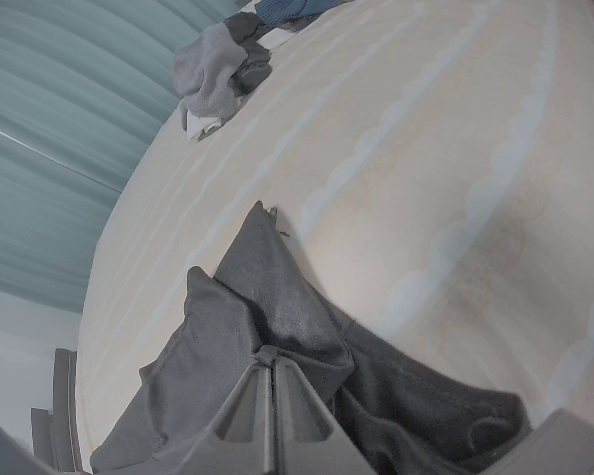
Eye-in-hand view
How far does the camera sit from the spot at pixel (346, 212)? Answer in a sentence. It's roughly 0.119 m from the lens.
I'd like to know the distance between the spot at pixel (112, 333) and the spot at pixel (170, 190). Tell me briefly. Around 0.296 m.
So how far away from us is the spot at pixel (170, 190) in this picture? Tell me briefly. Close to 0.315 m.
What margin of depth does the spot at pixel (354, 104) have over the spot at pixel (294, 289)? Answer in a sentence. My estimate is 0.042 m.
Does the gap between the lens and the spot at pixel (112, 333) exceed 0.2 m? Return a boolean. true
Would the spot at pixel (340, 323) be more than 0.04 m from the camera in this shot? Return a boolean. true
What's the as-the-crow-flies distance from the spot at pixel (340, 323) to the spot at pixel (197, 314)? Tell me briefly. Roughly 0.105 m in a straight line.
Give the depth of the spot at pixel (197, 314) relative to the camera. Tell me briefly. Maybe 0.137 m.
